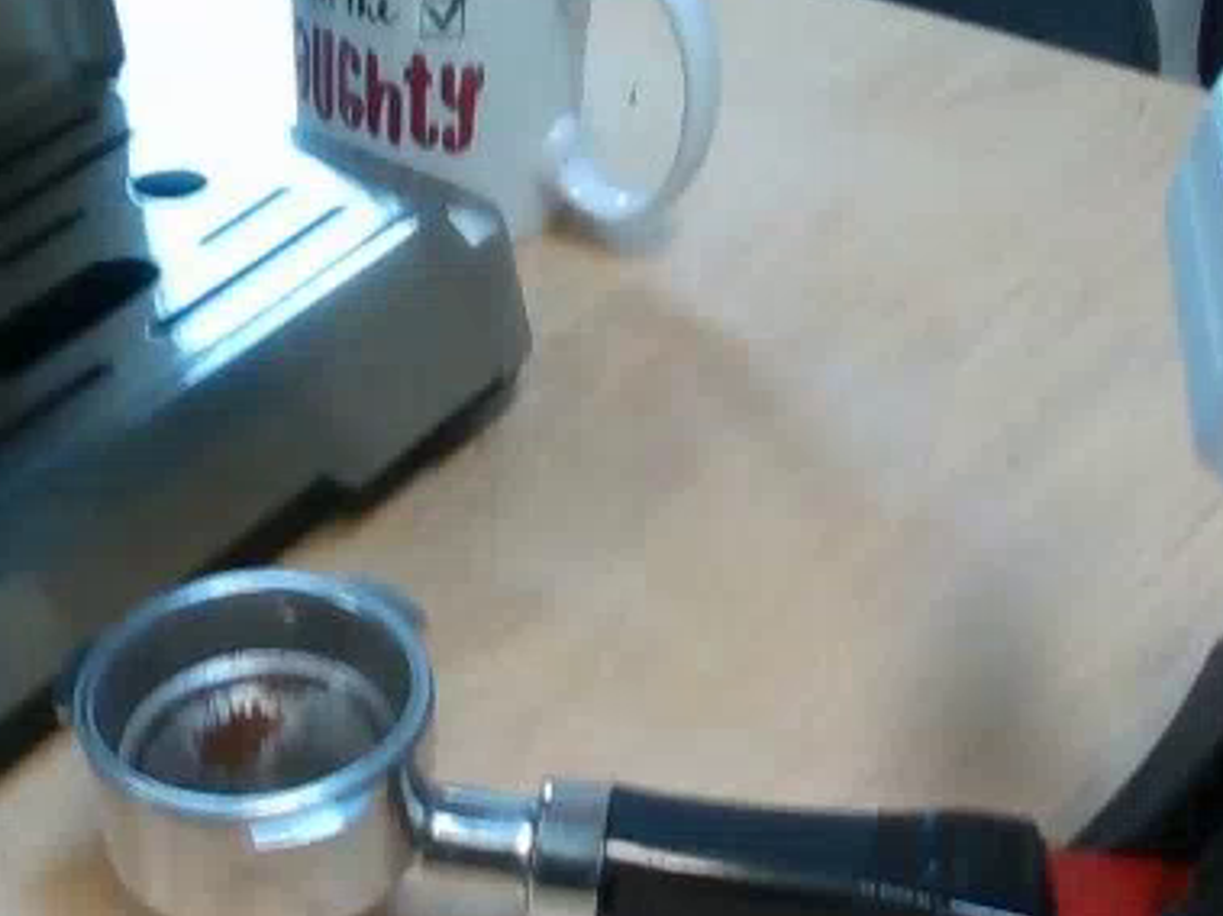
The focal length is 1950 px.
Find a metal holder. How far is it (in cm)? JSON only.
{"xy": [262, 746], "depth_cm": 33.9}
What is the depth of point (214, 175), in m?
0.463
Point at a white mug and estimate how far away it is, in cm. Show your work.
Pixel: (450, 30)
Opposite edges: (295, 59), (714, 59)
Apparent size = 714 - 295 = 419 px
Actual size ≈ 11.2 cm
Depth = focal length × actual size / apparent size = 1950 × 11.2 / 419 = 52.1 cm
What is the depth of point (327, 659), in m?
0.343
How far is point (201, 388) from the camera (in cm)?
40.2
